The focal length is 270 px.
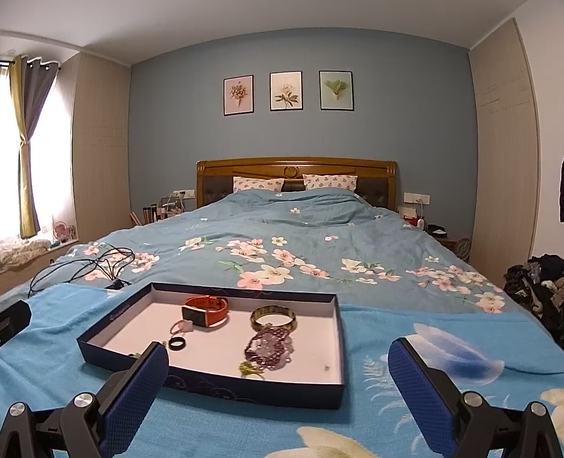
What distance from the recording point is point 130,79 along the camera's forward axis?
2.510 meters

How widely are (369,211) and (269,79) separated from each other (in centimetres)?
153.9

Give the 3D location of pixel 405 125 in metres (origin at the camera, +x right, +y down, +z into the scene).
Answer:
(1.103, -0.968, 2.158)

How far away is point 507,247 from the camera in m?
1.572

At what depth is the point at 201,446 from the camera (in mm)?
155

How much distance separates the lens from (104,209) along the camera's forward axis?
2393 millimetres

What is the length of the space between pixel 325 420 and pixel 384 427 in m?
0.054

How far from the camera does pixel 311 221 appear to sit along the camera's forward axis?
162.9 cm

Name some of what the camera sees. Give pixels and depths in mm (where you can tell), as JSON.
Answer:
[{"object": "bed", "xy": [298, 245], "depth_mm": 1037}, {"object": "tray", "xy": [231, 389], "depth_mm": 207}, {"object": "orange watch", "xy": [205, 310]}, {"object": "purple bead bracelet", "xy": [269, 347]}, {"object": "gold bangle", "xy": [273, 318]}, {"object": "black ring", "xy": [177, 344]}]

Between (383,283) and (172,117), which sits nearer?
(383,283)

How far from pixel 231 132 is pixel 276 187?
2.453 feet

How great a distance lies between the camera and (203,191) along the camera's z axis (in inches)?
98.38

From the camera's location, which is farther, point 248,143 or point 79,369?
point 248,143

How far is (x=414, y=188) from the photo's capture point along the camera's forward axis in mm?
2252

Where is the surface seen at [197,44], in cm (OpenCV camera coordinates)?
(-86.4, -200.9, 232.2)

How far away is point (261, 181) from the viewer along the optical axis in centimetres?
224.9

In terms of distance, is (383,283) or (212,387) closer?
(212,387)

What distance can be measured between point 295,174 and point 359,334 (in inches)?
82.65
